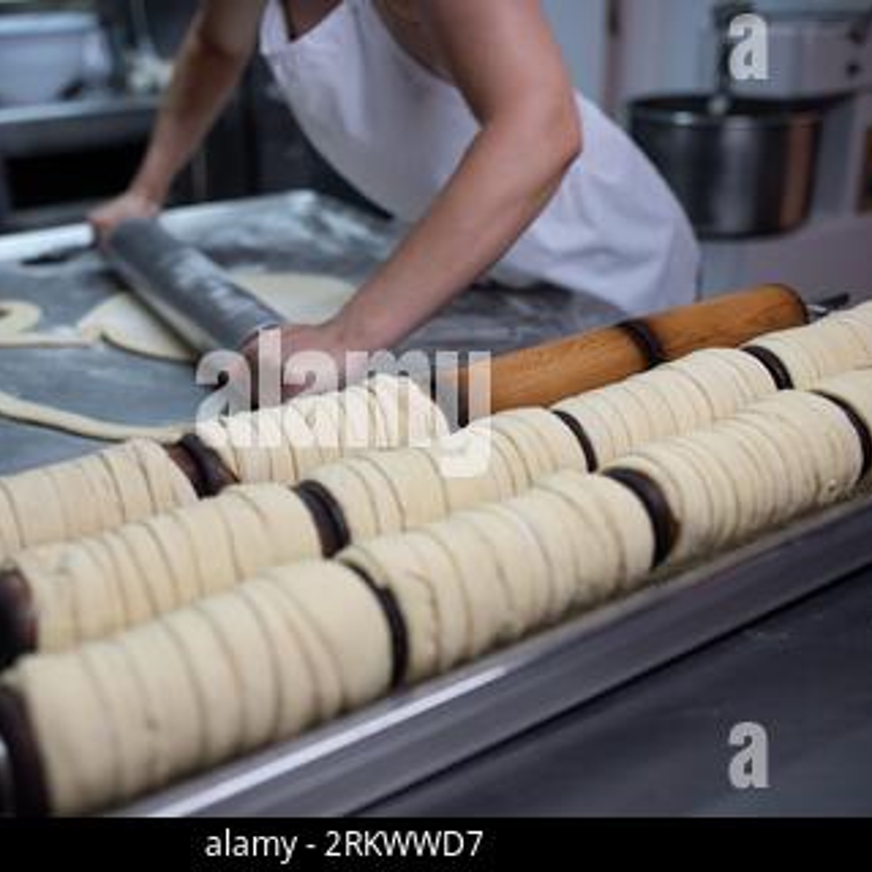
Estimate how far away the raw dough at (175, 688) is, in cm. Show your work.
Opposite edges: (31, 741), (384, 617)
Physical span ≈ 24.1 cm
Span in pixels = √((384 - 31)² + (741 - 617)²) = 374 px
Focal length ≈ 1070 px
Distance = focal length · physical span / span in pixels = 1070 · 24.1 / 374 = 68.9 cm
